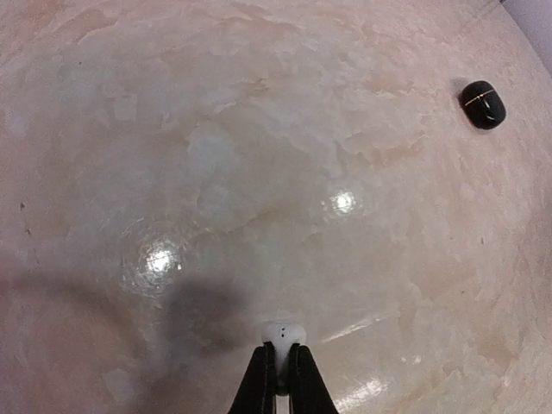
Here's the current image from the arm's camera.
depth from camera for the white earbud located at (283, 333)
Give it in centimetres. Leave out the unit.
9
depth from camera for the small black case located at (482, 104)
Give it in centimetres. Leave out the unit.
21
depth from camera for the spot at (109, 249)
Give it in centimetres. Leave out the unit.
12
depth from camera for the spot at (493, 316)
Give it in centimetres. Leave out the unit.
17
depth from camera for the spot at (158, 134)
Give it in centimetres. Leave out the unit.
14
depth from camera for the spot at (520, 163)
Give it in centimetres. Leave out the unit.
24
